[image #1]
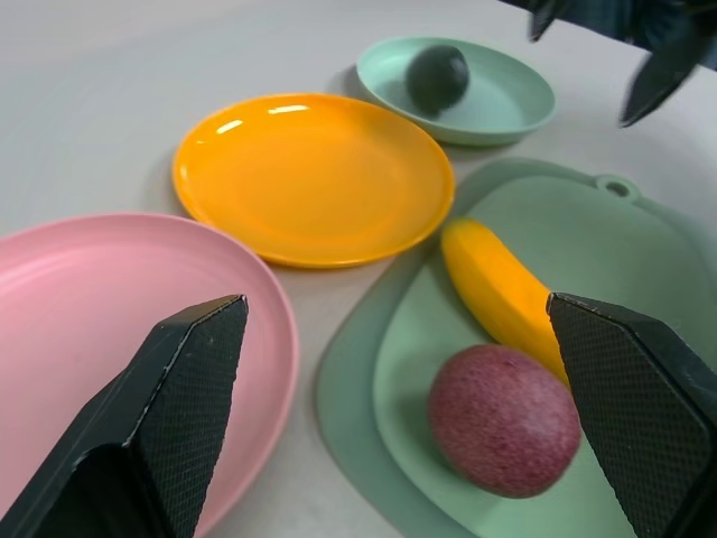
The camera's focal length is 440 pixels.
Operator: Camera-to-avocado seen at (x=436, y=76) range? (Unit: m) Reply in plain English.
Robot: The camera is 0.379 m from the avocado seen at (x=436, y=76).
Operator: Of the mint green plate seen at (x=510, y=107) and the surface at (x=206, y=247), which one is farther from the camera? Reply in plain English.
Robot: I'd go with the mint green plate seen at (x=510, y=107).
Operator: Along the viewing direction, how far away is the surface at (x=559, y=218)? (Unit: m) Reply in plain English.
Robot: That's 0.320 m.
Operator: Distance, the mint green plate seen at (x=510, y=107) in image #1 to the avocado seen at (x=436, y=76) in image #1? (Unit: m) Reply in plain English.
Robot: About 0.097 m apart.
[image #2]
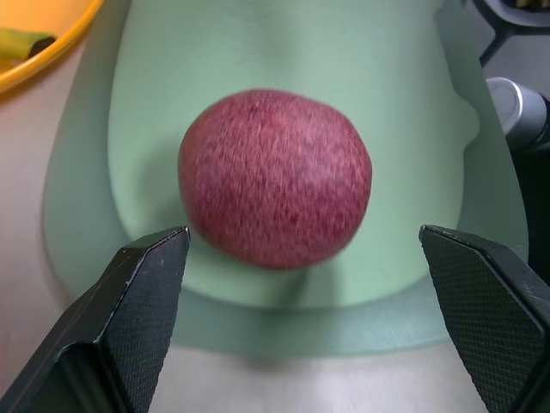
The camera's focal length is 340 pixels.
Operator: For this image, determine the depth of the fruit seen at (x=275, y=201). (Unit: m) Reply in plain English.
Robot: Roughly 0.089 m.
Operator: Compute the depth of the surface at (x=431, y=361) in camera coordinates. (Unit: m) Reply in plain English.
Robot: The surface at (x=431, y=361) sits about 0.121 m away.
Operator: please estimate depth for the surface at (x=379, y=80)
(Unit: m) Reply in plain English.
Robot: 0.173 m, roughly.
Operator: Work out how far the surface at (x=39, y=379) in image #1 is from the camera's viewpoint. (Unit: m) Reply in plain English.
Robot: Roughly 0.203 m from the viewpoint.
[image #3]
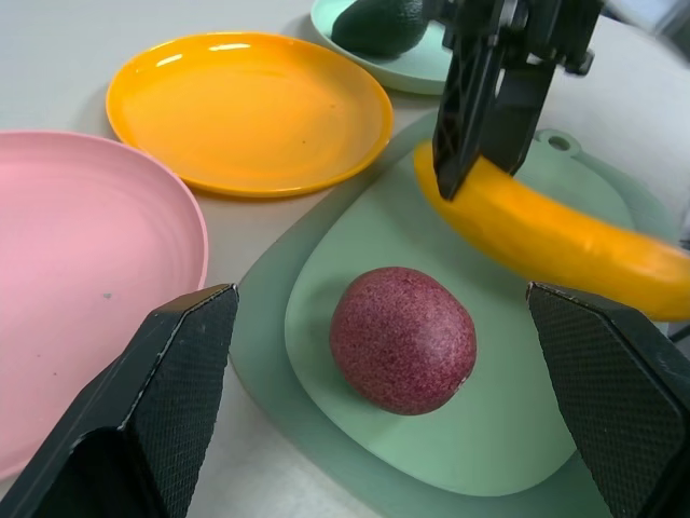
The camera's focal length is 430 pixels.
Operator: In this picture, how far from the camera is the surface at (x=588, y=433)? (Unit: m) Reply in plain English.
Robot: It's 0.077 m away.
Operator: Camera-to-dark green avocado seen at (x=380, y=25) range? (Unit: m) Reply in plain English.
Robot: Its depth is about 0.364 m.
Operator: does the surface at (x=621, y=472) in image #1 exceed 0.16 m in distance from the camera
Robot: no
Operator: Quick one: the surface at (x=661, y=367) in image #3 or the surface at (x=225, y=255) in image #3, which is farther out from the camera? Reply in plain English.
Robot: The surface at (x=225, y=255) in image #3, it's more distant.
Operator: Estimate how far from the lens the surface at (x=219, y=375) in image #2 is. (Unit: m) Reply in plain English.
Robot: I'd say 0.113 m.
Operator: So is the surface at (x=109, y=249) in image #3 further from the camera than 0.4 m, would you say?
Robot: no
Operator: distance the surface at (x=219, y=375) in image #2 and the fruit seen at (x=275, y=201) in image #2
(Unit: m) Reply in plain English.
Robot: Somewhere around 0.065 m.
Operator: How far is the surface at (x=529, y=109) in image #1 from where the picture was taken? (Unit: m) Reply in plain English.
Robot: 0.422 m.
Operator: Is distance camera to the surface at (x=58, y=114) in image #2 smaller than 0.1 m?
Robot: no
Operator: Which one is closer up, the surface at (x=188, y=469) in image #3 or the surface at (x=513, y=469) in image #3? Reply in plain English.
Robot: Closer: the surface at (x=188, y=469) in image #3
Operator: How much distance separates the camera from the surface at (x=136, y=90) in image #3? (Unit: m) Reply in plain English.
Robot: Roughly 0.295 m.
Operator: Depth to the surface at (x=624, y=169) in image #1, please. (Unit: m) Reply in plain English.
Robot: Looks like 0.376 m.
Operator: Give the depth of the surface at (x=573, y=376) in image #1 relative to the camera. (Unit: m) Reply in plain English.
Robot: It's 0.088 m away.
